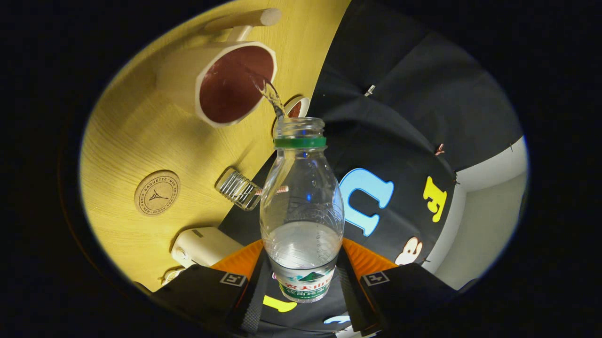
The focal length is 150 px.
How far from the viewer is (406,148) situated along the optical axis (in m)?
0.843

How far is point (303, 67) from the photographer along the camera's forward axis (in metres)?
0.355

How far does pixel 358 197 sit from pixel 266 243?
0.654m

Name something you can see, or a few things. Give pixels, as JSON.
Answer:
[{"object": "thin stream", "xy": [272, 94]}, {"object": "light wood-grain table", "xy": [136, 136]}]

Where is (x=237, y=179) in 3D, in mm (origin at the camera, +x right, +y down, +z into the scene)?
(-160, 11, 338)

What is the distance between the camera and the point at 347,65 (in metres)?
0.650

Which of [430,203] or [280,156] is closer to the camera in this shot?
[280,156]

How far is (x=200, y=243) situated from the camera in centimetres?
24.7

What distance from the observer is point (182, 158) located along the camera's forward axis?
18.3cm

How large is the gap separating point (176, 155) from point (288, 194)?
0.658ft

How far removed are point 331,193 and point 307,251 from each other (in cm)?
4.9

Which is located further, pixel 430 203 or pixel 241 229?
pixel 430 203

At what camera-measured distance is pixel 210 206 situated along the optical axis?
0.353 metres

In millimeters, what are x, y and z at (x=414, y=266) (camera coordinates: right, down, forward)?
(70, 68, 62)

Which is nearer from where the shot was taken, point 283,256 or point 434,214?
point 283,256

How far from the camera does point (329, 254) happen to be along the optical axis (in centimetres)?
9.6

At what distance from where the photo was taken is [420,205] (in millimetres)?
758

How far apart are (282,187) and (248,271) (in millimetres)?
71
